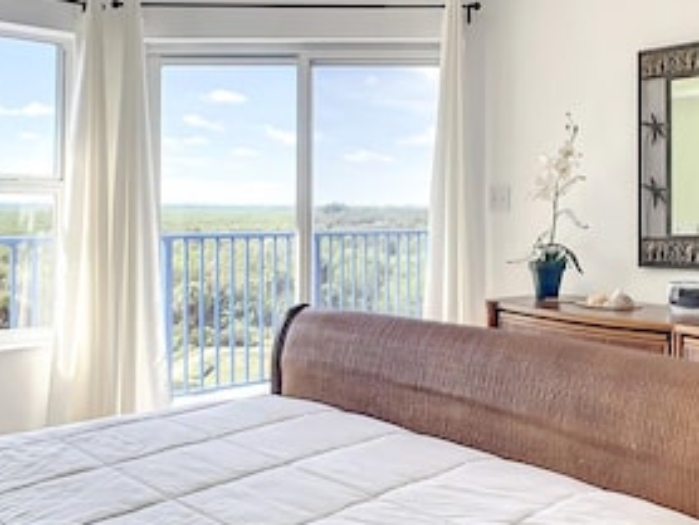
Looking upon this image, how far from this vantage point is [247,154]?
3976mm

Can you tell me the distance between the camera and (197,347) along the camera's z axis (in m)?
4.28

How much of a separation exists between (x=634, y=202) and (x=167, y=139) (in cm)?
218

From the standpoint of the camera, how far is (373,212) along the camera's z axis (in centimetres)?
404

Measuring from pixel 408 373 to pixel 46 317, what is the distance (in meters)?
2.28

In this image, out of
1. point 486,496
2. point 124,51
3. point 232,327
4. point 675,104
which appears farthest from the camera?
point 232,327

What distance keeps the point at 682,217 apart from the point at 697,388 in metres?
1.69

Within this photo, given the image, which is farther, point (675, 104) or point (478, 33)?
point (478, 33)

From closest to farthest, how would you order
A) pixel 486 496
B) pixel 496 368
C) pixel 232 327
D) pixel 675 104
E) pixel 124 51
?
pixel 486 496
pixel 496 368
pixel 675 104
pixel 124 51
pixel 232 327

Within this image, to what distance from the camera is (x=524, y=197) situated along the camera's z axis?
3.71m

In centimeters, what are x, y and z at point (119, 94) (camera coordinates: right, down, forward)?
(-104, -77, 368)

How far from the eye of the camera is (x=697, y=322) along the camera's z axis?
2.54 meters

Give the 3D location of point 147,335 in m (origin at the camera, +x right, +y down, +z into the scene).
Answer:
(-0.90, 0.32, 3.70)

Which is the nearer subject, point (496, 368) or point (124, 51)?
point (496, 368)

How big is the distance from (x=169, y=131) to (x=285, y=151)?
56 cm

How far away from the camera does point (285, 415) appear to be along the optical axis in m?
2.15

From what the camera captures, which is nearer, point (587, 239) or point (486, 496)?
point (486, 496)

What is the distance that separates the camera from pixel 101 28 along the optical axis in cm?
367

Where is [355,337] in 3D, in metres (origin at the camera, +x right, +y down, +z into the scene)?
(0.02, 0.21, 2.30)

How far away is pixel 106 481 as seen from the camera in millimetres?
1668

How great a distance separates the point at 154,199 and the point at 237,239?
1.85 ft

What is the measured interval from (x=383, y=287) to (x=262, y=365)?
0.80 metres

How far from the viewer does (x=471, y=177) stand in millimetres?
3790
